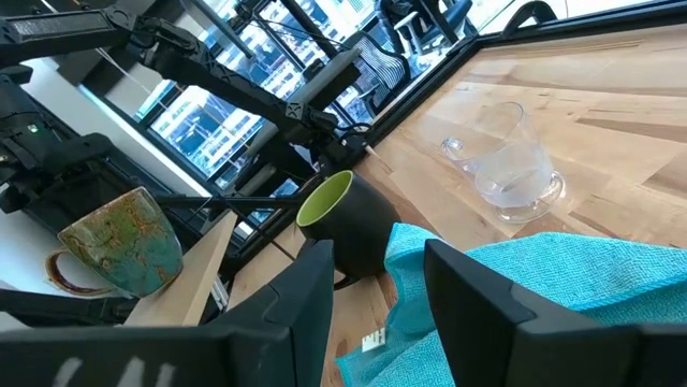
Depth estimate for the green-lined dark mug seen at column 347, row 215, please.
360 millimeters.
What's the sideways correction so the jaws line up with the green-lined dark mug seen at column 347, row 215?
15 millimeters to the left.
Q: lateral offset of the blue cloth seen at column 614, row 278 from the end effector's fingertips.
140 millimeters to the right.
gripper to the cup seen at column 120, row 240: go left or go right?
Left.
Estimate the straight-line distance from the gripper tips to the small white tag.
240 millimeters.
